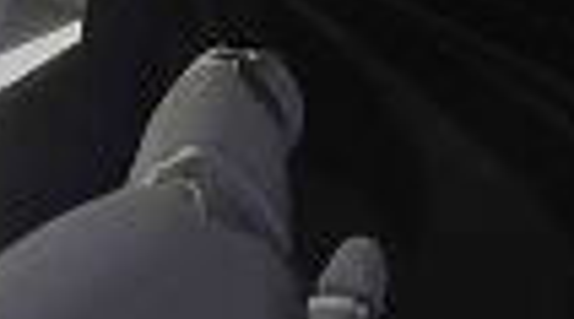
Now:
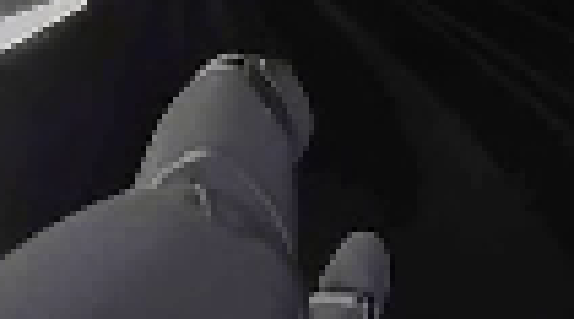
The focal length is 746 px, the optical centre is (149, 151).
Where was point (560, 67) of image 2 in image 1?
[560, 65]
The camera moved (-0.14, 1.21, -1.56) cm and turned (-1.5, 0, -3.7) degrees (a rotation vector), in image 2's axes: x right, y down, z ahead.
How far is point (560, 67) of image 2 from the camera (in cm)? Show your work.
Same point in image 1: (560, 65)
Lens distortion: too large to triangulate
Depth by eye ~ 98.2 cm
